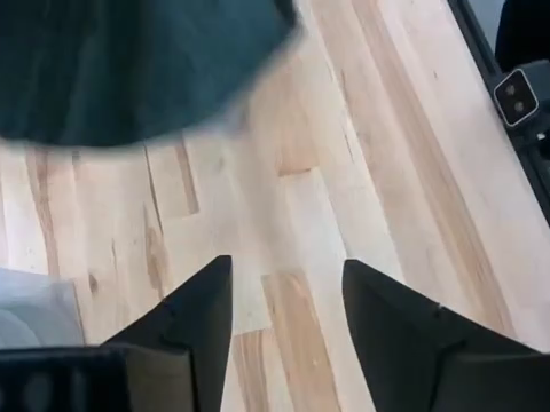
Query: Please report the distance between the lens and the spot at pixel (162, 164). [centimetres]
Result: 40
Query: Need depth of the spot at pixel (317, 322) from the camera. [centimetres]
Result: 35
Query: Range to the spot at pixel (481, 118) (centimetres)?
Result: 39
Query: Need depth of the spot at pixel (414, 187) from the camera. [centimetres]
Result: 37
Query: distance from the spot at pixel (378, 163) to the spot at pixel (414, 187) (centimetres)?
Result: 4
